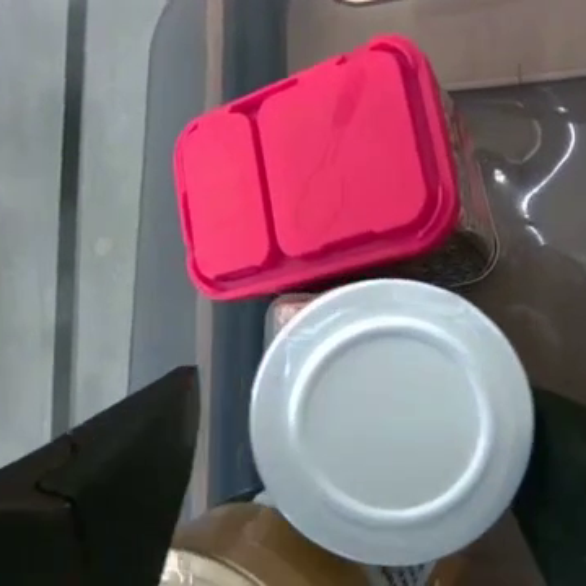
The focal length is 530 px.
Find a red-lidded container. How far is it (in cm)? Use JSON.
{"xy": [313, 163], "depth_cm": 11.1}
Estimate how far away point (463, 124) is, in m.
0.177
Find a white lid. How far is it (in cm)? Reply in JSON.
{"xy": [394, 422], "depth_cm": 8.0}
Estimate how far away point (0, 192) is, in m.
1.515
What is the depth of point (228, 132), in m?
0.121
